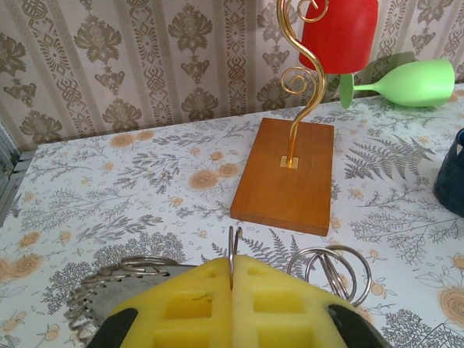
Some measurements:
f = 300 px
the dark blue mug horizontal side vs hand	right
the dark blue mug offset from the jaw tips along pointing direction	244mm
